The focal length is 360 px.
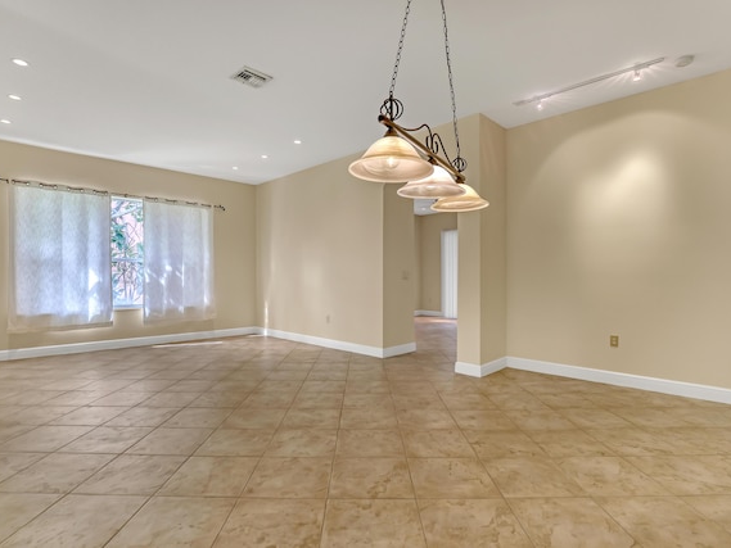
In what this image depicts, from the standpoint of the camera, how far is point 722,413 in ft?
10.0

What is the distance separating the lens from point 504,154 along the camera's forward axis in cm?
453

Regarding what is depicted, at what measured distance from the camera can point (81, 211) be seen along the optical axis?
5.29 metres

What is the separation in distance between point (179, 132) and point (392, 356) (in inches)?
163

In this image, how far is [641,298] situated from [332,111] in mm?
3771

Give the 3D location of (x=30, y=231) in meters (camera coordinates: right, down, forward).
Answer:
(-4.67, -0.59, 4.88)

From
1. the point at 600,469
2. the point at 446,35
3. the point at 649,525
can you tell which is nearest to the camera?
the point at 649,525

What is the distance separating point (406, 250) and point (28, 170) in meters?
5.49

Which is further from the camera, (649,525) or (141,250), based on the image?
(141,250)

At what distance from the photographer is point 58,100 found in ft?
12.0

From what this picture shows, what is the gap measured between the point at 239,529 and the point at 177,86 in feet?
12.1

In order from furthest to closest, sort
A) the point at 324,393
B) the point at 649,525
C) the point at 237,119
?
1. the point at 237,119
2. the point at 324,393
3. the point at 649,525

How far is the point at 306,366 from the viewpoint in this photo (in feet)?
15.1

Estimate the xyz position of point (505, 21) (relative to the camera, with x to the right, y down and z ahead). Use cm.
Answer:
(100, -182, 261)

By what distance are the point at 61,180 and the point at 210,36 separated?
13.6ft

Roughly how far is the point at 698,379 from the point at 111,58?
5938mm

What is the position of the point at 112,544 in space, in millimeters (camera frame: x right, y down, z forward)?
(-1090, 1166, 1518)

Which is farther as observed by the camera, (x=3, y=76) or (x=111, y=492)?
(x=3, y=76)

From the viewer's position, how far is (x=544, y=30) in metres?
2.72

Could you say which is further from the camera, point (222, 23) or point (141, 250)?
point (141, 250)

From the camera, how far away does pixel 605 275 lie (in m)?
3.90

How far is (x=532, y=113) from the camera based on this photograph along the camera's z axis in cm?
413

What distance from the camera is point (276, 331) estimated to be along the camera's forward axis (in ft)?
22.2
